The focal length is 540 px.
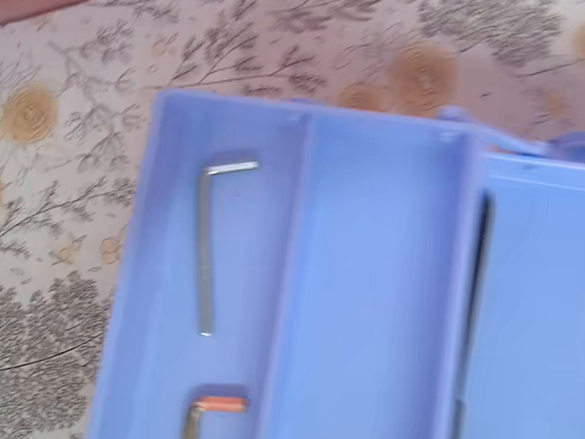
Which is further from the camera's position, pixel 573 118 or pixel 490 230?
pixel 573 118

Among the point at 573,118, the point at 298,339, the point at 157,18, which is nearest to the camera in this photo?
the point at 298,339

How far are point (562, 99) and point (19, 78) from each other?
0.354m

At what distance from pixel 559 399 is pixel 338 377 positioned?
92 mm

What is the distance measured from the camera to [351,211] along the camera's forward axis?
0.207 m

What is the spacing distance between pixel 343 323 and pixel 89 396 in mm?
214

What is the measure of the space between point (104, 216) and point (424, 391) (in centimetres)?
24.5

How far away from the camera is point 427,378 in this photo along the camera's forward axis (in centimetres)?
19.4

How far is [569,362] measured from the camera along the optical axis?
212 mm

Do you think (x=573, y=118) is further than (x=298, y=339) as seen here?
Yes

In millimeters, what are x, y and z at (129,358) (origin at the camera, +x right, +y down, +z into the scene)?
(-58, 48, 219)

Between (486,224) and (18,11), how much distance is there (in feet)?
1.172

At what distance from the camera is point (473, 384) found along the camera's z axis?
22.0cm

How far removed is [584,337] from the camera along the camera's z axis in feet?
0.692

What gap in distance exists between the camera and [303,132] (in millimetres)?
204

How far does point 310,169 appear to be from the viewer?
0.198 m

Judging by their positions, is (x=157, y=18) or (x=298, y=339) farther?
(x=157, y=18)

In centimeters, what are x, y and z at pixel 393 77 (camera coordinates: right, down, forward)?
(6.3, -8.2, 32.2)

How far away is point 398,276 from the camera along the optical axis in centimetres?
20.1

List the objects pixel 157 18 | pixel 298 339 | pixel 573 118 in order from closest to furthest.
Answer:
pixel 298 339, pixel 573 118, pixel 157 18

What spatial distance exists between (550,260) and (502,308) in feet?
0.091

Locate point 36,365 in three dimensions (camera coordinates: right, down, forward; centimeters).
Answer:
(-15.2, 8.1, 36.9)

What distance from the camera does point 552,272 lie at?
0.217m
